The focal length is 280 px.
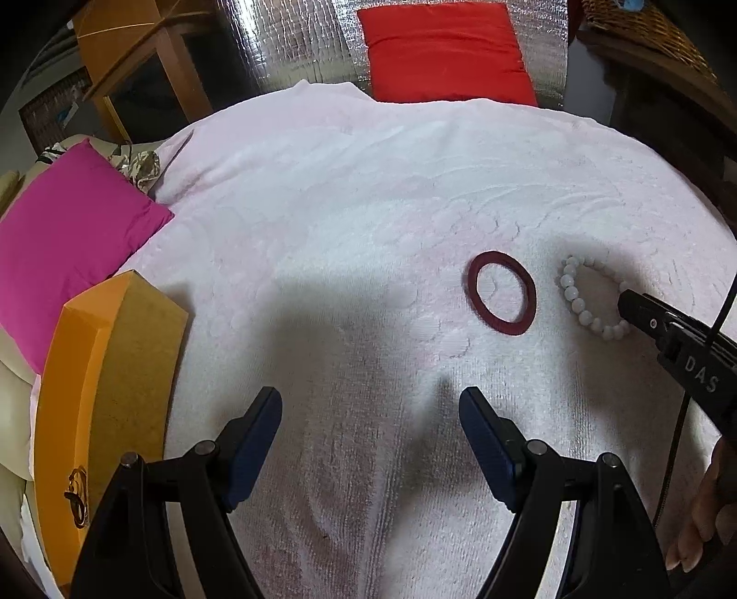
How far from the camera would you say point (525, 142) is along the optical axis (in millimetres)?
262

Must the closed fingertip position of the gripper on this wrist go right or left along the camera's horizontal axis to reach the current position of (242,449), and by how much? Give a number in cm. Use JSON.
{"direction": "left", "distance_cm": 3.8}

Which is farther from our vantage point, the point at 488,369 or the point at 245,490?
the point at 488,369

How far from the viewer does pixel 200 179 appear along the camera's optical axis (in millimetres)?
397

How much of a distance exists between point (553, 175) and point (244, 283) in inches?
12.08

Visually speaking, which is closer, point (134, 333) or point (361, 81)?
point (134, 333)

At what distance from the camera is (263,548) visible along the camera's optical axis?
4.11 inches

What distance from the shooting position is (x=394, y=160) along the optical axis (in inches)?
10.57

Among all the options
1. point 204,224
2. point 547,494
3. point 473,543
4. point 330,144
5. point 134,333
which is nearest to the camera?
point 547,494

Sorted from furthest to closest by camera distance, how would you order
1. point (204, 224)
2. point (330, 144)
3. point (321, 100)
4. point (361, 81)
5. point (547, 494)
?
point (361, 81), point (321, 100), point (330, 144), point (204, 224), point (547, 494)

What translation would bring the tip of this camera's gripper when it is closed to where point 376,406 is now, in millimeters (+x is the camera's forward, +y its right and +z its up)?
(10, 5, -12)

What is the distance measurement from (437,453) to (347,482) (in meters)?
0.05

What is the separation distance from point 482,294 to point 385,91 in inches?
23.05

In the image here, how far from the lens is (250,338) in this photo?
18.0cm

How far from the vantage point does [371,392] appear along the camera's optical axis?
0.14 m

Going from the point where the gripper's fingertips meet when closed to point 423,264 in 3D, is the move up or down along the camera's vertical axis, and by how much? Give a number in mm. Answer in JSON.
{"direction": "up", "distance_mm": 69}

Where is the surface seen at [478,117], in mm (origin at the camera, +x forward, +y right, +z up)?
(324, 168, 300)

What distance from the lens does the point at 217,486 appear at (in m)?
0.06

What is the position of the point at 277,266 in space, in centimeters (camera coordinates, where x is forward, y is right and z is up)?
(21.0, -7.0, 3.9)

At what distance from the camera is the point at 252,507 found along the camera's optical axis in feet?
0.39

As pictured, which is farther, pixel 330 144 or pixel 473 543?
pixel 330 144

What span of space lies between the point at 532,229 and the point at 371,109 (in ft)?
1.20

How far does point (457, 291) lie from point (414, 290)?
0.03 metres

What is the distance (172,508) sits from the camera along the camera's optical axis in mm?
119

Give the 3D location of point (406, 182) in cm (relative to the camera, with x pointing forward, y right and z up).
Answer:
(23.5, 3.6, 12.2)

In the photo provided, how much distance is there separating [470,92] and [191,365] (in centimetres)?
69.0

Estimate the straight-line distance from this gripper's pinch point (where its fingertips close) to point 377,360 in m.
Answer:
0.03
